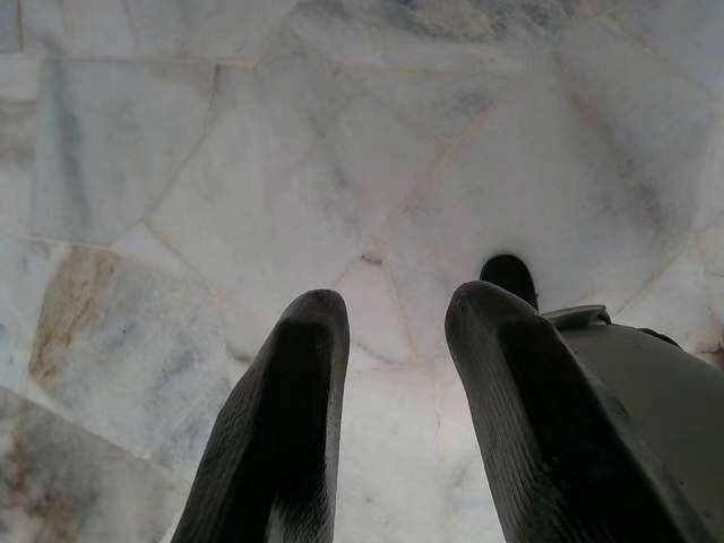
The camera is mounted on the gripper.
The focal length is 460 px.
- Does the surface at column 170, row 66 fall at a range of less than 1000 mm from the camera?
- Yes.
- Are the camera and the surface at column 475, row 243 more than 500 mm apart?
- Yes.
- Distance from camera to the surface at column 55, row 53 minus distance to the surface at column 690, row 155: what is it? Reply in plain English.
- The offset in depth of the surface at column 55, row 53 relative to the surface at column 690, row 155 is 238 mm.
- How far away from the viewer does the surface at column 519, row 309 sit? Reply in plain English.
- The z-distance from the camera to the surface at column 519, row 309 is 86 mm.
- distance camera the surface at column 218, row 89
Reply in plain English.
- The z-distance from the camera to the surface at column 218, row 89 is 718 mm.
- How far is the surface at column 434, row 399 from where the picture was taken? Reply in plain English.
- The camera depth at the surface at column 434, row 399 is 665 mm.
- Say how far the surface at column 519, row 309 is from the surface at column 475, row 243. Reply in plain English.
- The vector from the surface at column 519, row 309 to the surface at column 475, row 243 has a length of 565 mm.
